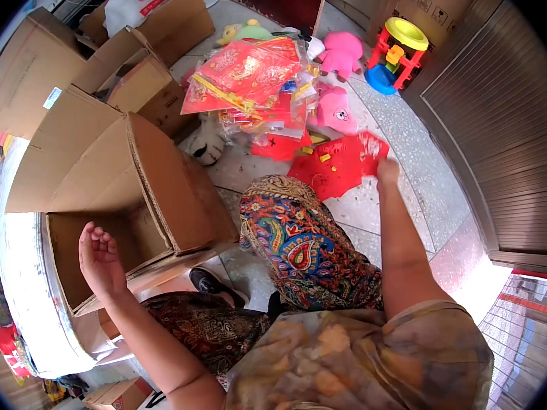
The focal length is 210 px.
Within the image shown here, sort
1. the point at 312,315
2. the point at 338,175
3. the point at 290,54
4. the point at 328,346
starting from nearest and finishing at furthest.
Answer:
the point at 328,346
the point at 312,315
the point at 290,54
the point at 338,175

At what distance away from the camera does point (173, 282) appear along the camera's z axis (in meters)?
0.694

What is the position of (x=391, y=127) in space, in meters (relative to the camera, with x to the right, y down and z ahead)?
(0.481, -0.319, 0.718)

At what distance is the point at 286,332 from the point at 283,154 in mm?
470

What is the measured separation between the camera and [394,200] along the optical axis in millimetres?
365

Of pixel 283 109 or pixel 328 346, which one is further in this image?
pixel 283 109

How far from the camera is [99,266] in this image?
217 millimetres

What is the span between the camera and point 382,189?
39.6 cm

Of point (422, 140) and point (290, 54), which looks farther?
point (422, 140)

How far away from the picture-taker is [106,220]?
0.733m

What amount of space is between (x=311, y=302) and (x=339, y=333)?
0.316 feet

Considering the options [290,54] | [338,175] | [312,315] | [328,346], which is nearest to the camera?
[328,346]

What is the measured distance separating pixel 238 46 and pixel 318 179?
0.494 metres

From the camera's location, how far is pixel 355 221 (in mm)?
692

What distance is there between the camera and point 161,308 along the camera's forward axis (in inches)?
12.09

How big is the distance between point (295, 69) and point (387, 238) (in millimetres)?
418

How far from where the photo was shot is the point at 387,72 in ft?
2.286

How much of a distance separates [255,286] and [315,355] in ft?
1.651

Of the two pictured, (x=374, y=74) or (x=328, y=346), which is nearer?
(x=328, y=346)

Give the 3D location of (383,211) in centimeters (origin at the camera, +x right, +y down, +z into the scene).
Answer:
(22.1, 1.2, 38.0)

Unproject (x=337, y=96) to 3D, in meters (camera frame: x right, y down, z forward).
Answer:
(0.227, -0.387, 0.651)

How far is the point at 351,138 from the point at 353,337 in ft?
2.066

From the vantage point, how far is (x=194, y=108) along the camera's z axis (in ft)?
1.622
